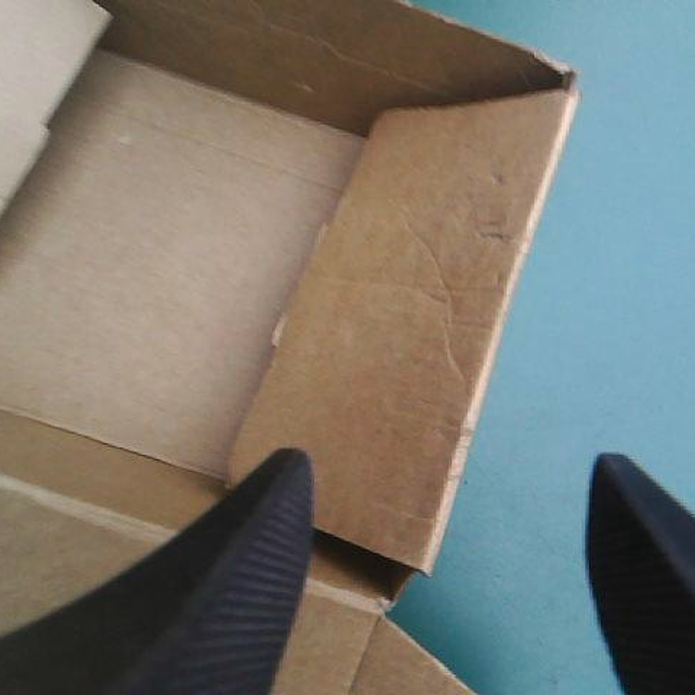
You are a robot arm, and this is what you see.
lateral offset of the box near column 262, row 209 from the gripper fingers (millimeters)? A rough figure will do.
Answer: Estimate: 87 mm to the left.
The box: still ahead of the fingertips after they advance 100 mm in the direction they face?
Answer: Yes
